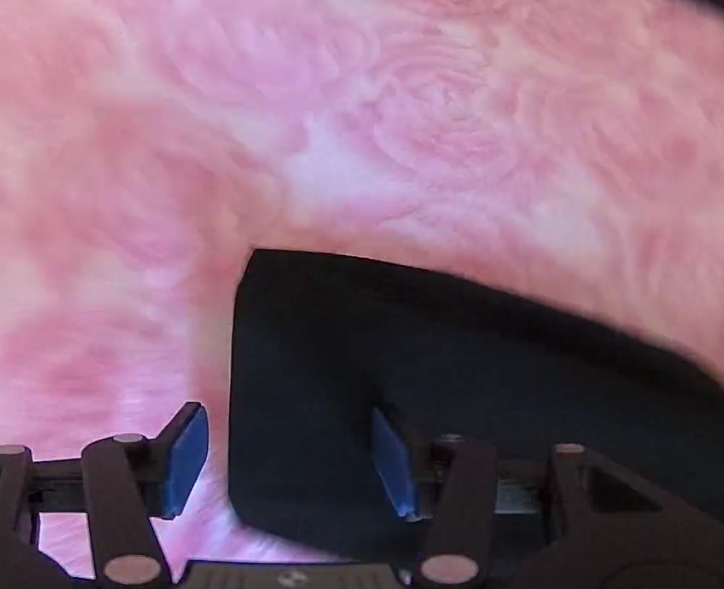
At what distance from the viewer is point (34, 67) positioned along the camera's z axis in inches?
10.25

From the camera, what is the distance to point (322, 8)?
11.78 inches

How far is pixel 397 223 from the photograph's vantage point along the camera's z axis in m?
0.231

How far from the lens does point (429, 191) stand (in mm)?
241

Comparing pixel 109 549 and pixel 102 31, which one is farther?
pixel 102 31

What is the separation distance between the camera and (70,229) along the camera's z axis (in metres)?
0.216

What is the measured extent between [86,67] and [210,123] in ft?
0.309

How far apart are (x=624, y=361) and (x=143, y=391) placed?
0.189 metres

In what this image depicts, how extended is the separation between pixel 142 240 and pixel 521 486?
0.592ft

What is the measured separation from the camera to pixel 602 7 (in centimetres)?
34.4

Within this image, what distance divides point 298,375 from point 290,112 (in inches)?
5.29

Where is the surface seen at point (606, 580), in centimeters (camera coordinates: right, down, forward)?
(3.2, 3.6, 5.8)

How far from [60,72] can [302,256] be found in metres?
0.189

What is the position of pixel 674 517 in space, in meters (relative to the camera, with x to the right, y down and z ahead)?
(0.050, 0.034, 0.070)

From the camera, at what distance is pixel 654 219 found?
0.818ft

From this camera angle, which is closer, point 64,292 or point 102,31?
point 64,292

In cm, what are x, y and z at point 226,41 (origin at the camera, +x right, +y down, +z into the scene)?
(-7.3, -14.3, 27.8)

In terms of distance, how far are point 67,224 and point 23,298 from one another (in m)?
0.039

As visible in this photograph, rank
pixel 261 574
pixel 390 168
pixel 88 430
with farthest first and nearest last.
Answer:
pixel 390 168 > pixel 88 430 > pixel 261 574

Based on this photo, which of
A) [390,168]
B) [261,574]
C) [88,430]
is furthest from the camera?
[390,168]

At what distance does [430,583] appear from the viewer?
0.205 ft

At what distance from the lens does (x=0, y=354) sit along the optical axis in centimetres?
18.6

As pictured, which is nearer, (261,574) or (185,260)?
(261,574)
